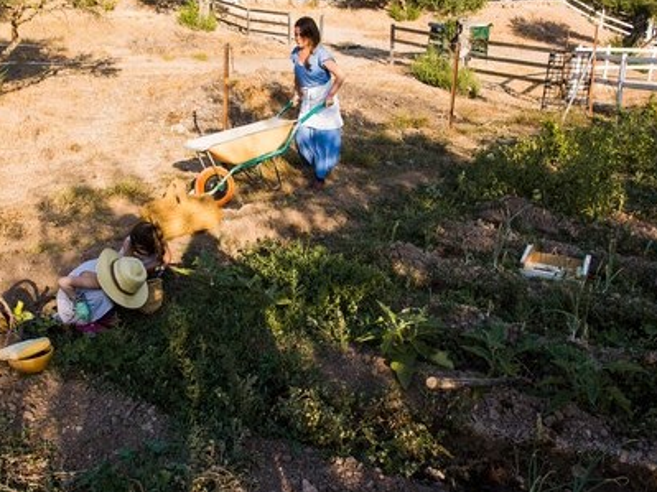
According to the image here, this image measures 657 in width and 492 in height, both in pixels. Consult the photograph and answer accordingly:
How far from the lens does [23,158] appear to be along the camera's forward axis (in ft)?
23.8

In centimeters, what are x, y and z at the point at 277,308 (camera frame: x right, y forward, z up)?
(-35, 402, -42)

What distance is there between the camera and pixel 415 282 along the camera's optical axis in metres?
4.59

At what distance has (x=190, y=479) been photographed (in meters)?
2.61

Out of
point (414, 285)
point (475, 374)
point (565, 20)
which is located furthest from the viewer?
point (565, 20)

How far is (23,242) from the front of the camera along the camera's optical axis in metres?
4.97

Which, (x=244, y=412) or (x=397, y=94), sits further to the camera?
(x=397, y=94)

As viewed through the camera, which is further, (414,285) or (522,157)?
(522,157)

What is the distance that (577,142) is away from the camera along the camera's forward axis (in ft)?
24.8

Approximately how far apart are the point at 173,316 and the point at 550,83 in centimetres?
1151

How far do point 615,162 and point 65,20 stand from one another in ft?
65.7

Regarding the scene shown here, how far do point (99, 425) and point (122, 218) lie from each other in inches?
115

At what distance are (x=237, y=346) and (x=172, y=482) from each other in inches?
43.3

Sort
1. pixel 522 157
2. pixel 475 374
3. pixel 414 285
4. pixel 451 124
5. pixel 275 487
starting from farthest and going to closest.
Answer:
1. pixel 451 124
2. pixel 522 157
3. pixel 414 285
4. pixel 475 374
5. pixel 275 487

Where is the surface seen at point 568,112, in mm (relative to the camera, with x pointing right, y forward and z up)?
(4586, 11955, 2600)

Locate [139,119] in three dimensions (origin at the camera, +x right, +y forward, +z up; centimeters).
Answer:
(-303, 915, 203)

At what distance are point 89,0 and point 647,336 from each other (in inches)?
427

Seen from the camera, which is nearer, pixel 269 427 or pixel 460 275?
pixel 269 427

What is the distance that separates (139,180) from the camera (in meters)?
6.64

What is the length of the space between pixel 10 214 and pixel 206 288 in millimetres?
2598

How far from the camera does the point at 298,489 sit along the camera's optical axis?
2.78 meters

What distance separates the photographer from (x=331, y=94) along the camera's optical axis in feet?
18.9

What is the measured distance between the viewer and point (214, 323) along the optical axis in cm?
383
